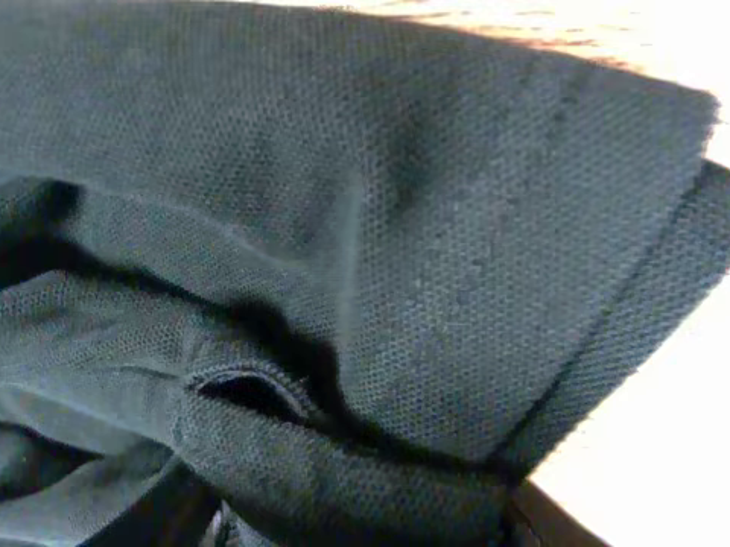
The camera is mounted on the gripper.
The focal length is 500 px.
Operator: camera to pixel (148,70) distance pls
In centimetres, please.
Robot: 6.7
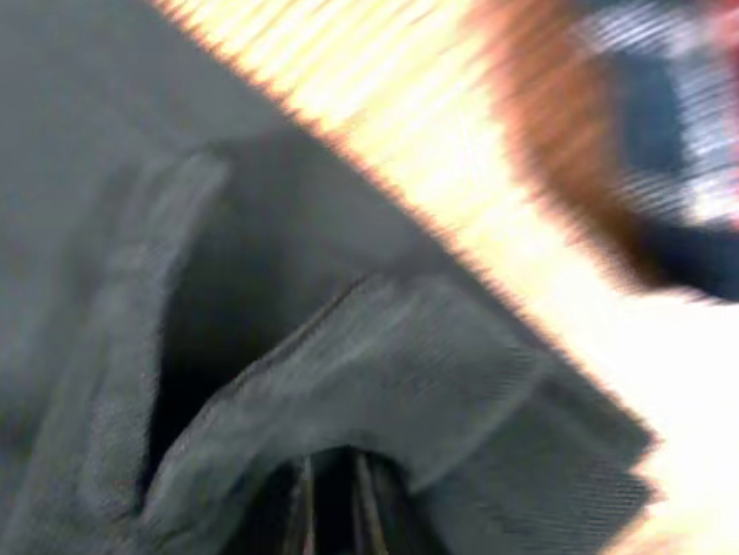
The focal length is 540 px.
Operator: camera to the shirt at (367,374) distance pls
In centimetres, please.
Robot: 10.2
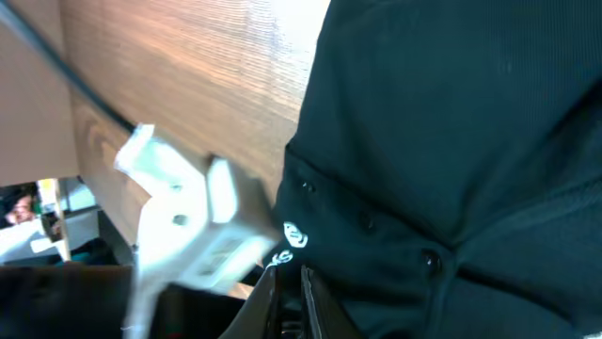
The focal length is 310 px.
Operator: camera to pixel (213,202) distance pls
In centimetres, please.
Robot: 11.2
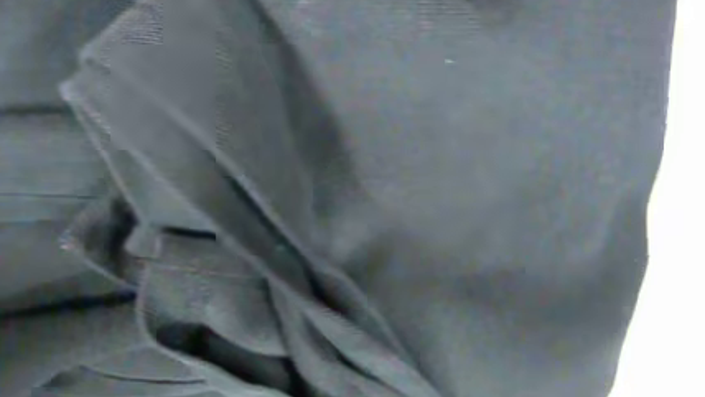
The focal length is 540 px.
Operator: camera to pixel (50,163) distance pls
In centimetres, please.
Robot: 14.5
